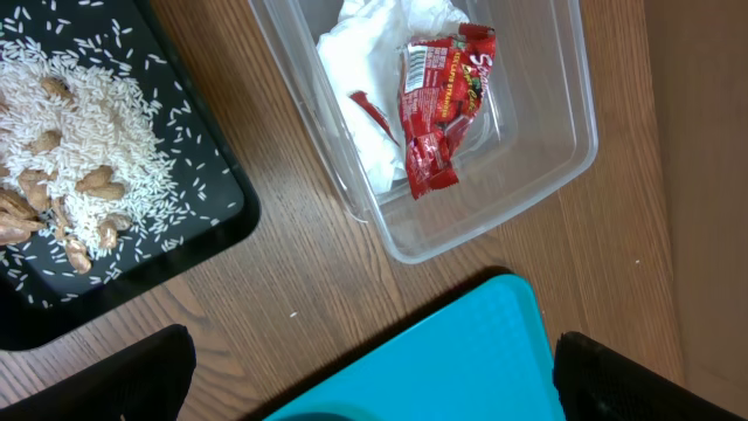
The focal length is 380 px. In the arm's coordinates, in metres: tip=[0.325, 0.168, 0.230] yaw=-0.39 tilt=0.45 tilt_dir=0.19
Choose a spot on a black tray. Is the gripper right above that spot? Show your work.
Black tray: at (71, 298)
Spot straight below the gripper: (267, 194)
Gap right in the picture ≈ -0.142 m
Gap up in the picture ≈ -0.069 m
Picture right, in the arm's axes = (cos(yaw), sin(yaw)) = (cos(-0.39), sin(-0.39)) = (0.925, -0.380)
Picture up, in the arm's axes = (-sin(yaw), cos(yaw)) = (0.380, 0.925)
Move = gap right × picture right + gap up × picture up = -0.142 × (0.925, -0.380) + (-0.069) × (0.380, 0.925) = (-0.158, -0.010) m
Goal = tip + move = (0.325, 0.168) + (-0.158, -0.010) = (0.167, 0.158) m
Distance to move = √((-0.158)² + (-0.010)²) = 0.158 m
Lined up (within 0.02 m)? 0.158 ≥ 0.02, so no
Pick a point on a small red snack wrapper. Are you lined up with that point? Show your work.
Small red snack wrapper: at (448, 63)
Spot straight below the gripper: (267, 194)
Gap right in the picture ≈ 0.120 m
Gap up in the picture ≈ 0.099 m
Picture right, in the arm's axes = (cos(yaw), sin(yaw)) = (cos(-0.39), sin(-0.39)) = (0.925, -0.380)
Picture up, in the arm's axes = (-sin(yaw), cos(yaw)) = (0.380, 0.925)
Move = gap right × picture right + gap up × picture up = 0.120 × (0.925, -0.380) + 0.099 × (0.380, 0.925) = (0.149, 0.046) m
Goal = tip + move = (0.325, 0.168) + (0.149, 0.046) = (0.474, 0.214) m
Distance to move = √(0.149² + 0.046²) = 0.156 m
Lined up (within 0.02 m)? 0.156 ≥ 0.02, so no
